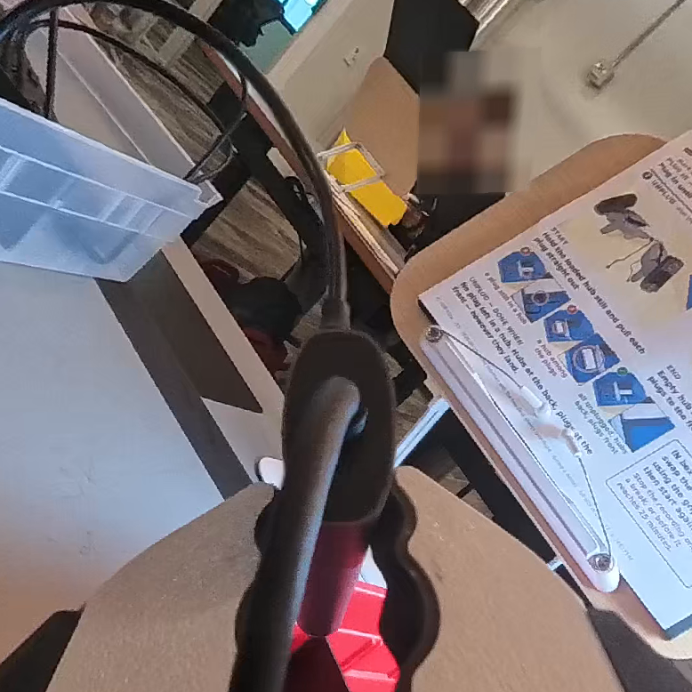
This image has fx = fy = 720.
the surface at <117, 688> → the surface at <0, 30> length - 264 mm
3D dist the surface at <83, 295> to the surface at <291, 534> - 484 mm
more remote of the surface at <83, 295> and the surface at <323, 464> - The surface at <83, 295>
